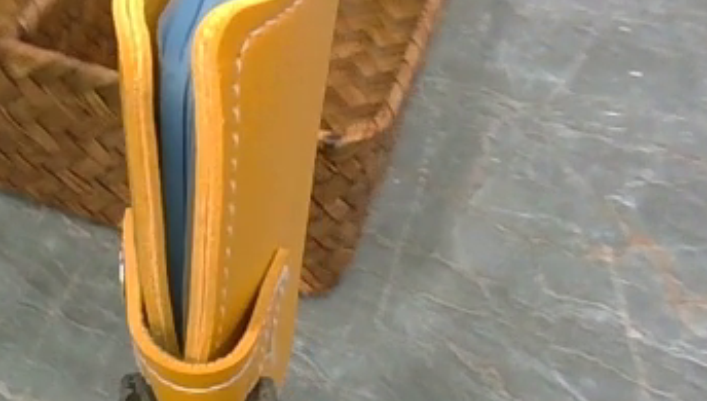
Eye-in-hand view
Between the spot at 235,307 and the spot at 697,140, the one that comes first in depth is the spot at 235,307.
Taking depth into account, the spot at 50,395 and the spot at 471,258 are 15.4 cm apart.
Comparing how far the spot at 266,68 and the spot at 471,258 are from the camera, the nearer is the spot at 266,68.
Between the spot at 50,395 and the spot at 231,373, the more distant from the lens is the spot at 50,395.
